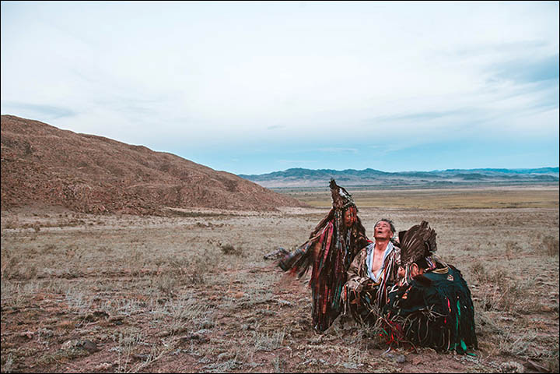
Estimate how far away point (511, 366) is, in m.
3.40
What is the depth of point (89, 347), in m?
4.04
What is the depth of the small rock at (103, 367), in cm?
355.1
